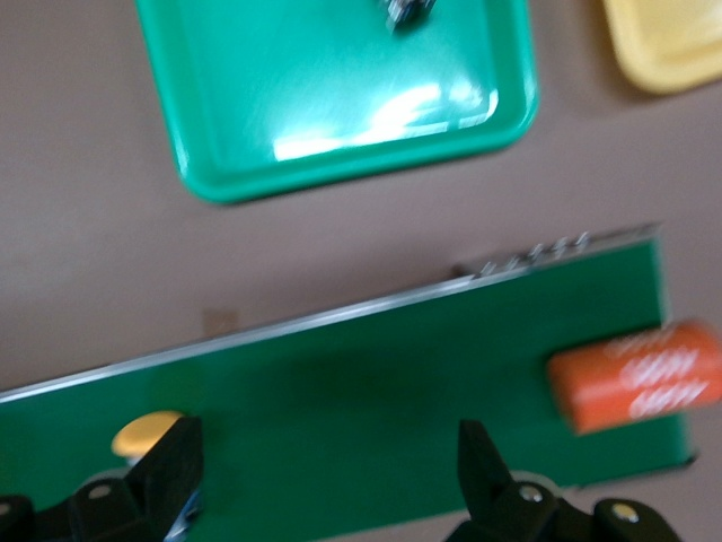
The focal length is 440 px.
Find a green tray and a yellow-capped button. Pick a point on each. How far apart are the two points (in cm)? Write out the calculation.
Green tray: at (289, 95), depth ≈ 31.7 cm
Yellow-capped button: at (133, 440), depth ≈ 27.5 cm
Difference across the image ≈ 25.3 cm
Depth difference = 31.7 - 27.5 = 4.2 cm
Straight-line distance = sqrt(difference across the image^2 + depth difference^2) = sqrt(25.3^2 + 4.2^2) = 25.6 cm
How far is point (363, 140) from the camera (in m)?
0.32
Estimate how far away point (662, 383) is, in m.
0.24
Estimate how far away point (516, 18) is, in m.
0.28
